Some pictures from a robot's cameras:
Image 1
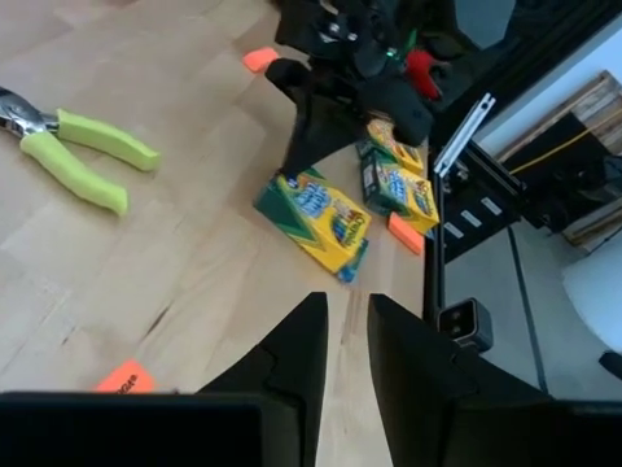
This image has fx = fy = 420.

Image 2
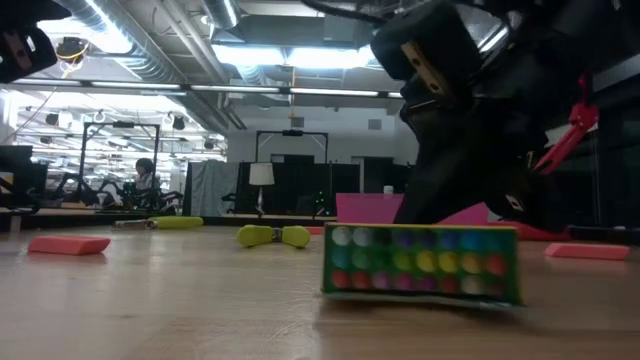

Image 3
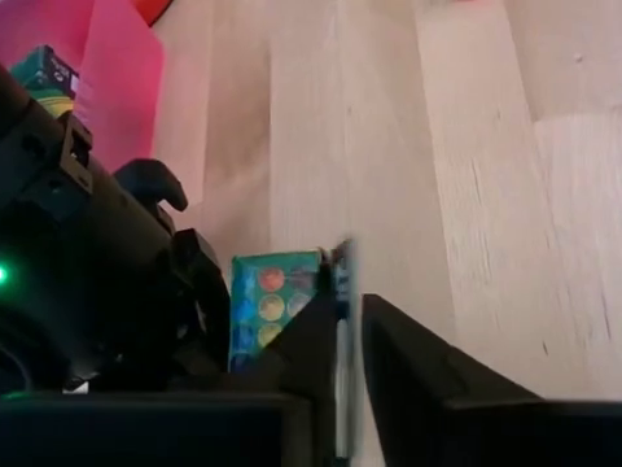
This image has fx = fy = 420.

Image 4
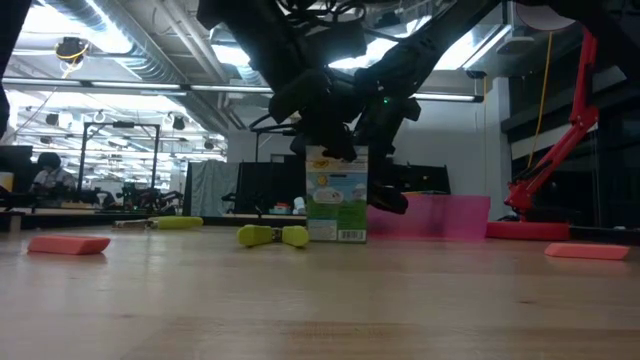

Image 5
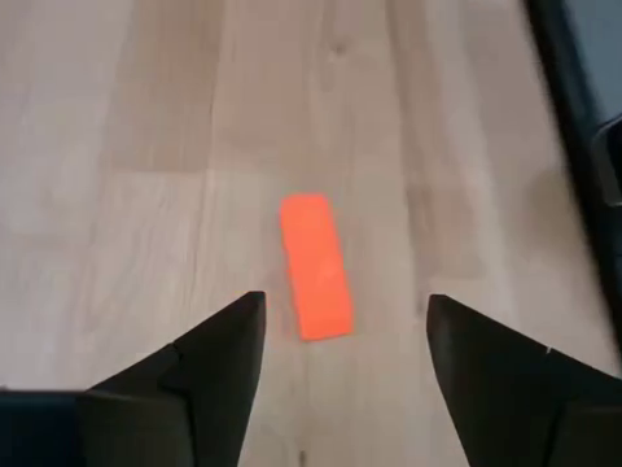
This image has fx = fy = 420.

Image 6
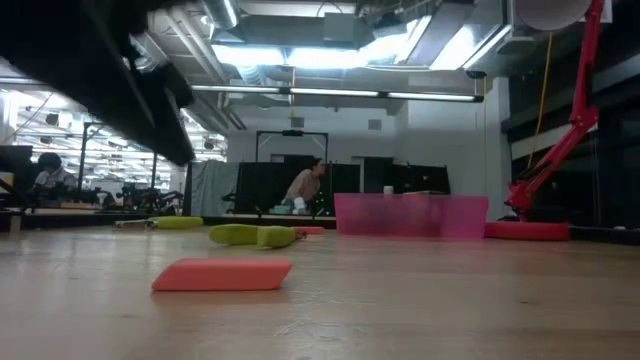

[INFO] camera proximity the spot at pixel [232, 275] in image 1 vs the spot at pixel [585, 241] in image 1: the spot at pixel [232, 275] in image 1
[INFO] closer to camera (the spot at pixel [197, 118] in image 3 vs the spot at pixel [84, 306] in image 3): the spot at pixel [84, 306] in image 3
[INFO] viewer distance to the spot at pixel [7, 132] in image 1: 1ft
